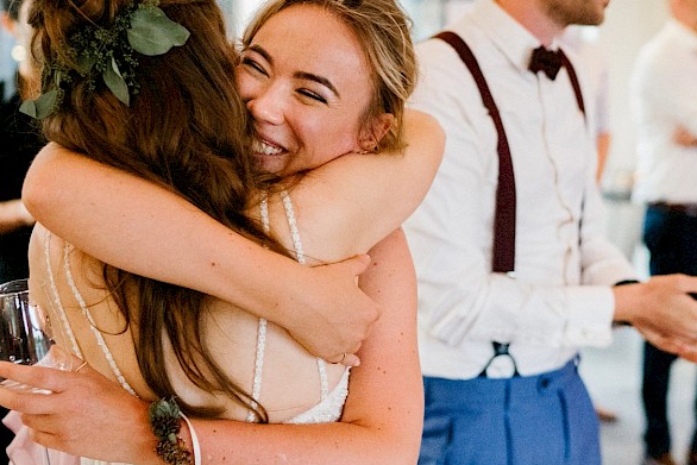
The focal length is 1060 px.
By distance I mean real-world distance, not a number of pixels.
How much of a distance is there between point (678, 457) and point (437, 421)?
10.1ft

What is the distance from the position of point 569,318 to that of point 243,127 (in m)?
1.03

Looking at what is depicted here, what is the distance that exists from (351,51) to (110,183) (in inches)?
13.0

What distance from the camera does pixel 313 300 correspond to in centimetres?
111

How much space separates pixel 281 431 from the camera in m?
1.15

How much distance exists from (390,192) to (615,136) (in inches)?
265

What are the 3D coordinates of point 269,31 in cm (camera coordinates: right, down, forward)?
(-9, -23, 124)

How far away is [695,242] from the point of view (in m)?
4.32

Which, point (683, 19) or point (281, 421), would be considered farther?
point (683, 19)

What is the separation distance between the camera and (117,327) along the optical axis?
1151 millimetres

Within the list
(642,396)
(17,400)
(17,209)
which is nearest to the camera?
(17,400)

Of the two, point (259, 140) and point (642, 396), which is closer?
point (259, 140)

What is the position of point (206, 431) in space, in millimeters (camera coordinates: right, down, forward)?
(-151, 211, 1115)

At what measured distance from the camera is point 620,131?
7.68 m

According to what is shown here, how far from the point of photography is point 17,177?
115 inches

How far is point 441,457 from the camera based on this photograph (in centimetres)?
201

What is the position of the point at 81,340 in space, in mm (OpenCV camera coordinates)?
(-303, 123, 1190)

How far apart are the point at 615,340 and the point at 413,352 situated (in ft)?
19.0

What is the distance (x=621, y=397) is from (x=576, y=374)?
357 cm

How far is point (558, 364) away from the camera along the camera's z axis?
6.97 ft

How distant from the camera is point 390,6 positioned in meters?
1.28

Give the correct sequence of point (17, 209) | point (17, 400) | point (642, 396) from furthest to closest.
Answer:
point (642, 396)
point (17, 209)
point (17, 400)

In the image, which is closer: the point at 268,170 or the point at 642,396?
the point at 268,170
